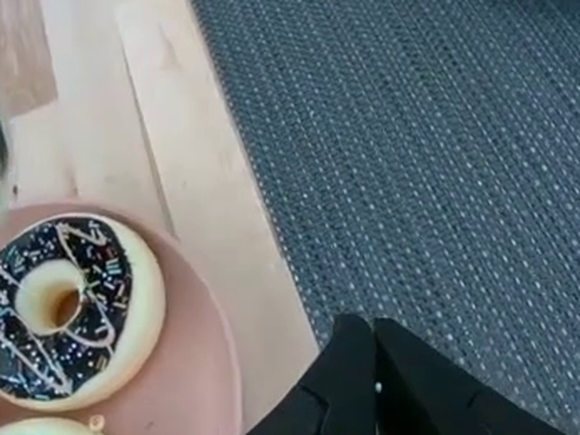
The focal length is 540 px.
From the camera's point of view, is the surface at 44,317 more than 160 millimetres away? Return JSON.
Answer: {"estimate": true}
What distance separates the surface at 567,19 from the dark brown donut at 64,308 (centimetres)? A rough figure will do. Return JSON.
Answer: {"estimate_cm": 28}
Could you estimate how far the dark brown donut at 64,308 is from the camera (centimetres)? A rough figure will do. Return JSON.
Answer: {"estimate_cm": 23}
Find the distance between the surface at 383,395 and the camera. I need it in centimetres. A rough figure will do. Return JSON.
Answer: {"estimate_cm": 9}
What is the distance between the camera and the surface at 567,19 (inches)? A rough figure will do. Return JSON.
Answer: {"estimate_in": 11}
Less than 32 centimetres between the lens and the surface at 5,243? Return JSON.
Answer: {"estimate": true}
